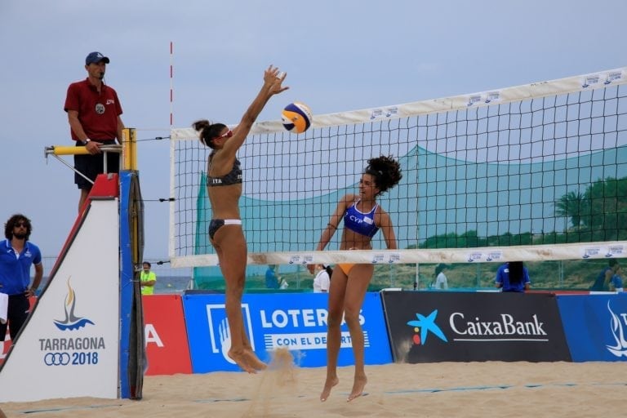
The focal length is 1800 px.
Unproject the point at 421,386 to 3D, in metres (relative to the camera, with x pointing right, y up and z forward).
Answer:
(1.00, -1.63, 16.59)

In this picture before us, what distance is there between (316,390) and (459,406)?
3.01 metres

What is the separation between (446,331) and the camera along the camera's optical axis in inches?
841

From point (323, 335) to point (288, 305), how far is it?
55cm

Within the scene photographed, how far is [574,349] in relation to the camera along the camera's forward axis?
21812mm

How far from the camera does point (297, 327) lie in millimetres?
20484

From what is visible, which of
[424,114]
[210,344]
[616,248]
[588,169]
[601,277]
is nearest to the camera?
[616,248]

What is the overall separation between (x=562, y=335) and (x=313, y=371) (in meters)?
3.88

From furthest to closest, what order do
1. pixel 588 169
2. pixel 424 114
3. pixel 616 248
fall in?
1. pixel 588 169
2. pixel 424 114
3. pixel 616 248

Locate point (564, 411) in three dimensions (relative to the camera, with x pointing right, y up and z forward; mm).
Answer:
(1798, -1447, 12914)

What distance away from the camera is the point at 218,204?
1283cm

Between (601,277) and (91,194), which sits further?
(601,277)

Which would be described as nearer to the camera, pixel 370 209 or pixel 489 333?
pixel 370 209

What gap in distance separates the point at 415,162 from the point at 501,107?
40.8 feet

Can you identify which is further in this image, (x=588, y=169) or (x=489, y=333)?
(x=588, y=169)

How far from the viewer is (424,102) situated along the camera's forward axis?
14.6 metres

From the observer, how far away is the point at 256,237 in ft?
91.4

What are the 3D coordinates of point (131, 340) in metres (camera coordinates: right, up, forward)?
(-1.48, -1.07, 14.66)

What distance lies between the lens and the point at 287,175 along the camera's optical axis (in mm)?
15969

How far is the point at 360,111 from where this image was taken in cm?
1509

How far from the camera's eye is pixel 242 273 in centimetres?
1304

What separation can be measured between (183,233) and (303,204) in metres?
2.24

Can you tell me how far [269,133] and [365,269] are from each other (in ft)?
7.17
